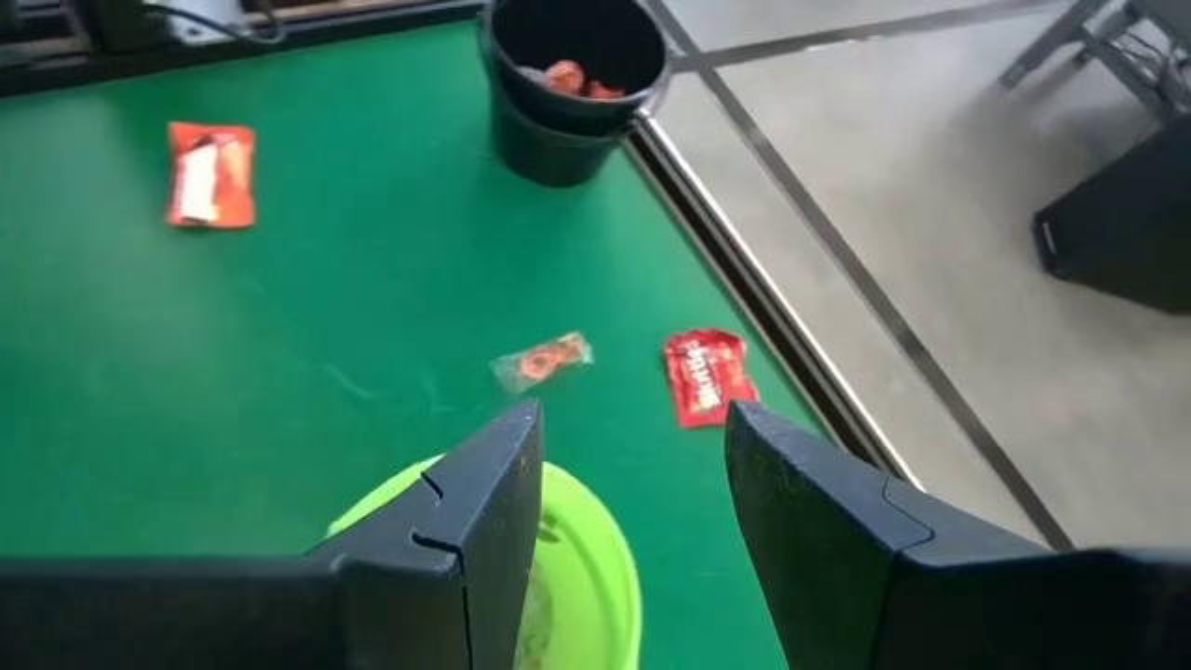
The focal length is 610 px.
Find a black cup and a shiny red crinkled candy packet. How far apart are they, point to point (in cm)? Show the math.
Black cup: pixel (602, 34), depth ~ 52.5 cm
Shiny red crinkled candy packet: pixel (704, 352), depth ~ 48.8 cm
Difference in the image plane ~ 28.8 cm
Depth difference = 52.5 - 48.8 = 3.7 cm
Straight-line distance = sqrt(difference in the image plane**2 + depth difference**2) = sqrt(28.8**2 + 3.7**2) = 29.0 cm
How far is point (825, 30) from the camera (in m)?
2.299
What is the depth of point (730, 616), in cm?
41.0
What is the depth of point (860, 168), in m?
1.979
